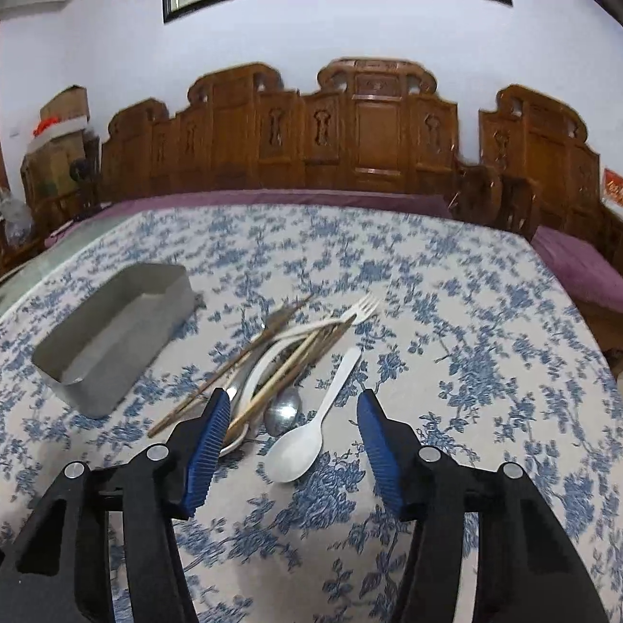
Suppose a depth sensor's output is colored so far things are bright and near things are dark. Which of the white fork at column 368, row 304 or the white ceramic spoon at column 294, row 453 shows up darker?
the white ceramic spoon
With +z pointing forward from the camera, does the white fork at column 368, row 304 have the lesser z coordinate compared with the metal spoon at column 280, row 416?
no
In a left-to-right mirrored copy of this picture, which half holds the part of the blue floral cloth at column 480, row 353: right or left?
left
